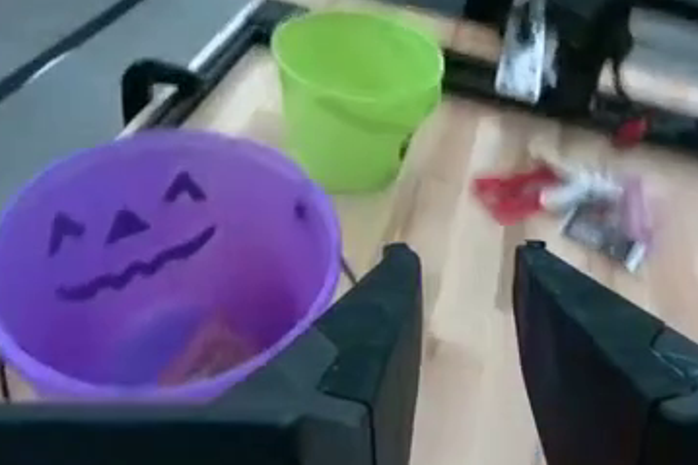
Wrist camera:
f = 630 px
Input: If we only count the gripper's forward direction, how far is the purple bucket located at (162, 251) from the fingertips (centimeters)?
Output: 28.1 centimeters.
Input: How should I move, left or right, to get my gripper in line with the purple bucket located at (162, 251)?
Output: Left.
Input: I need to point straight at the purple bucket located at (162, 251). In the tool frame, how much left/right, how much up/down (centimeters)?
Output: Left: 18.0 centimeters / down: 14.7 centimeters.
